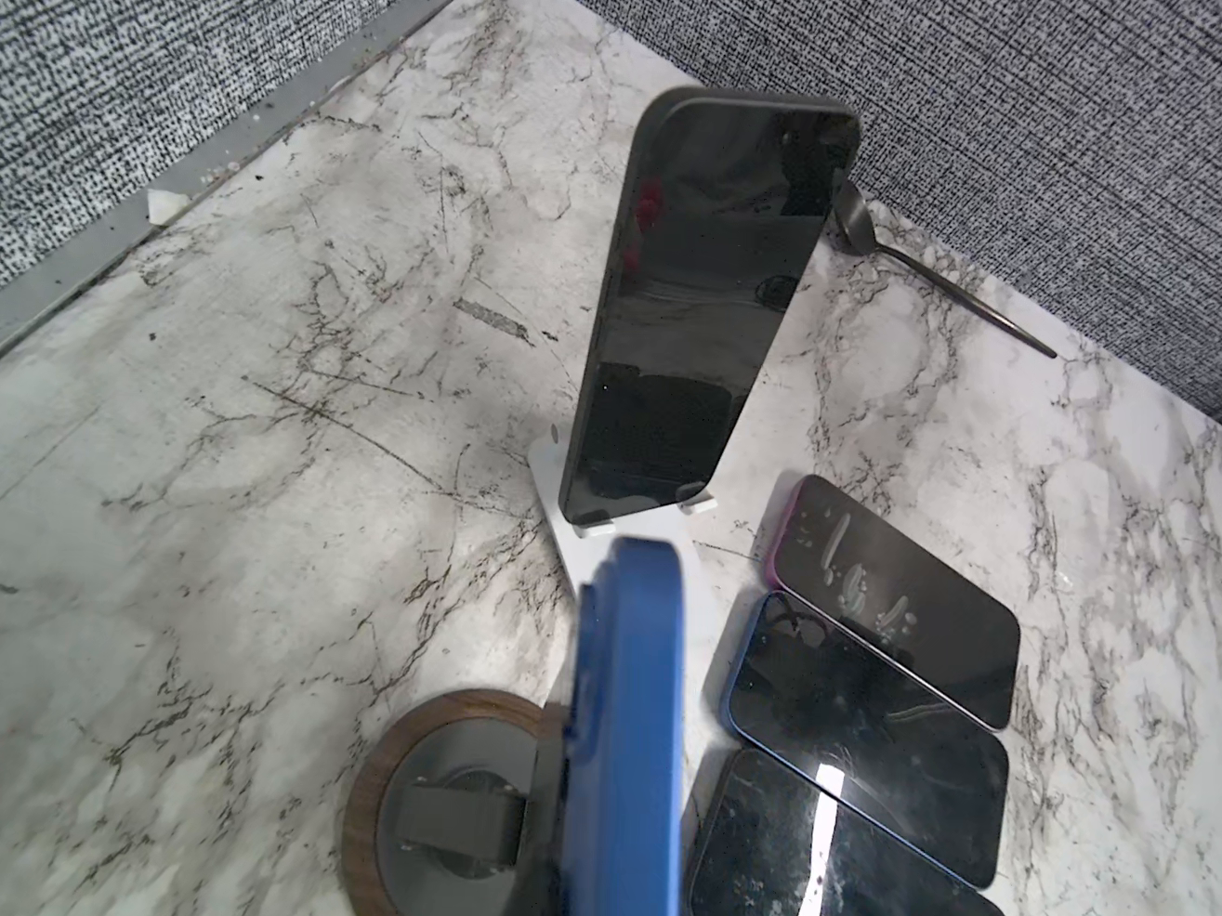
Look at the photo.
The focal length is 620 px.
What's the camera's distance to the spoon? (in centimeters)
44.2 centimetres
Estimate the real-world distance between the spoon near (868, 247) and the phone near (738, 158). (in centimeters)
33.4 centimetres
What's your best estimate of how long the phone near (738, 158) is? (in centimeters)
14.4 centimetres
